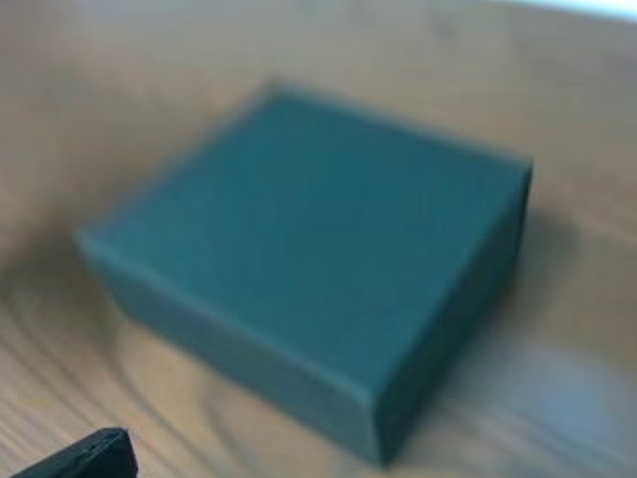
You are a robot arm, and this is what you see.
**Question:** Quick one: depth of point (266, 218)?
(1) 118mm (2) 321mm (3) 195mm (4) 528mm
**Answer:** (2) 321mm

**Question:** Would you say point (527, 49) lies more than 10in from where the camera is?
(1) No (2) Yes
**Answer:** (2) Yes

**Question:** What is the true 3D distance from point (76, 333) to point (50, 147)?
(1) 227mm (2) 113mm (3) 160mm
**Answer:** (1) 227mm

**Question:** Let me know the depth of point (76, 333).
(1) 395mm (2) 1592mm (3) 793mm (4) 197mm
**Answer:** (1) 395mm

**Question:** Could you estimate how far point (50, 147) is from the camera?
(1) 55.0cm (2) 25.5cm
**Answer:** (1) 55.0cm

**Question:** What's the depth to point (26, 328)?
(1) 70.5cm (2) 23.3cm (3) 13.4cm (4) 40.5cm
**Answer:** (4) 40.5cm

